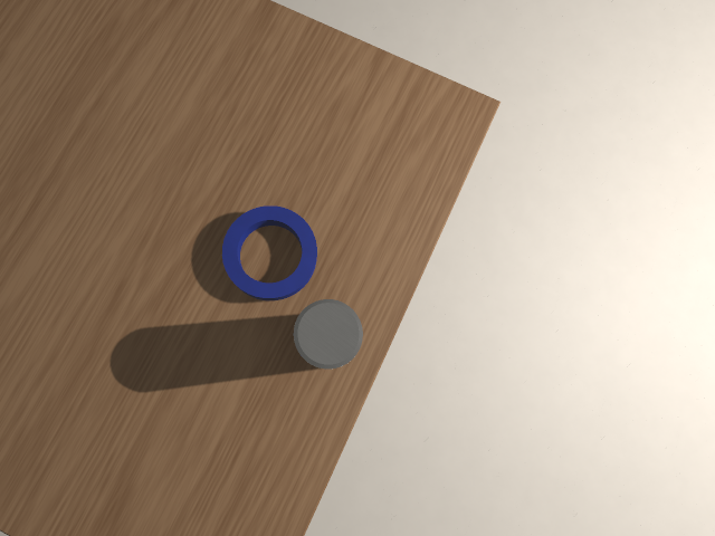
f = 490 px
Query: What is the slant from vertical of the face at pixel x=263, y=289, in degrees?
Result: 90
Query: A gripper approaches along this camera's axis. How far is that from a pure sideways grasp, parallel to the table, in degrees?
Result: 78
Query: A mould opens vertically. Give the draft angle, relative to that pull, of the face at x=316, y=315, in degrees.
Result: 90
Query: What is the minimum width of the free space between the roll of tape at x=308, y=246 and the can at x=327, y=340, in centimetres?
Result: 3.2
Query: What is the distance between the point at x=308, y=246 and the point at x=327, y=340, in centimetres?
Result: 15.2
